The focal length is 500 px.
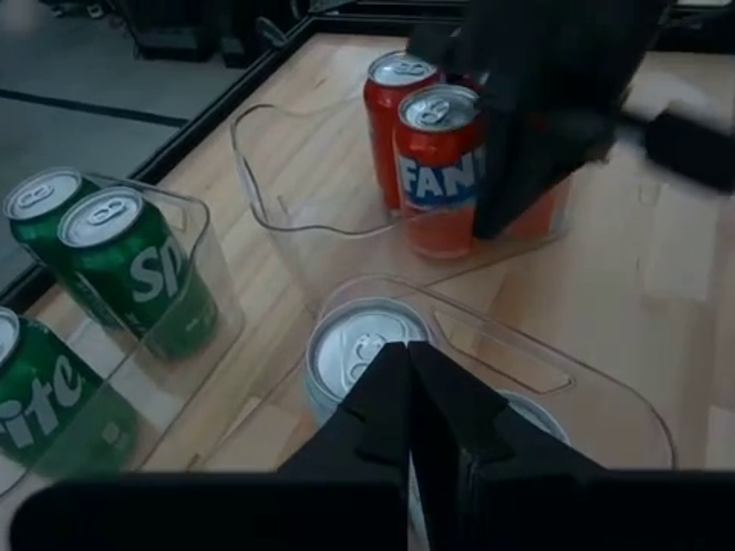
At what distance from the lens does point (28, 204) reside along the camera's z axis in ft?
1.066

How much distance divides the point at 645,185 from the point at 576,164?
0.205 m

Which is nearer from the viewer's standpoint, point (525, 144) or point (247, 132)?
point (525, 144)

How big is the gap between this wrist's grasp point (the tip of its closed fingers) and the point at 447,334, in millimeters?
259

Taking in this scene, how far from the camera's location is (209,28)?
105.14 inches

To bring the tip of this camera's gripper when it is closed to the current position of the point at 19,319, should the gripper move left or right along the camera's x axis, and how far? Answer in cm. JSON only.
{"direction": "left", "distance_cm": 19.4}

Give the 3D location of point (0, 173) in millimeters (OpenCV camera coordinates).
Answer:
(-1738, -482, 2283)

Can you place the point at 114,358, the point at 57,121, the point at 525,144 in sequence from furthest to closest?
the point at 57,121
the point at 114,358
the point at 525,144

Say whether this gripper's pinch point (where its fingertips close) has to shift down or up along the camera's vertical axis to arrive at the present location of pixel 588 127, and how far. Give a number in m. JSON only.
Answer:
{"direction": "up", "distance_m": 0.093}

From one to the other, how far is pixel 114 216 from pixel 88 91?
2.977 meters

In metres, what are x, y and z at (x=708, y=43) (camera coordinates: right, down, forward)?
(0.369, -0.251, 0.544)

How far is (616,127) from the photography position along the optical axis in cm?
24.2

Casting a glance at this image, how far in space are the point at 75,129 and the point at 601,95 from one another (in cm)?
279.4

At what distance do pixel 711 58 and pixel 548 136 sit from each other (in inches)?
17.20

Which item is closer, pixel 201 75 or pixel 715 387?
pixel 715 387

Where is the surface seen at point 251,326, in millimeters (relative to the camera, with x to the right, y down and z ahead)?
(-92, 41, 391)

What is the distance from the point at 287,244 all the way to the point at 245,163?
0.472 ft

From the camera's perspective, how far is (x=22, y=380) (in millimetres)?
244

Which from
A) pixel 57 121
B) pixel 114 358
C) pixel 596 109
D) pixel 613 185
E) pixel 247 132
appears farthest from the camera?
pixel 57 121

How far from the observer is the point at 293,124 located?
57.9 centimetres

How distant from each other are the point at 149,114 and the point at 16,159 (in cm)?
67.2

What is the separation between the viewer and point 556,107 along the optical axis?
0.256m

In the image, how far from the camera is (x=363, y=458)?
0.059 meters

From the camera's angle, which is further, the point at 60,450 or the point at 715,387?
the point at 715,387

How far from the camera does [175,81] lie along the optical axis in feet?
8.621

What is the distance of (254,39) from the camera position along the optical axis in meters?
2.484

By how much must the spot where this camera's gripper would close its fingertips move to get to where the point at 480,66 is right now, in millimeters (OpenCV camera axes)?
(53, -132, 158)
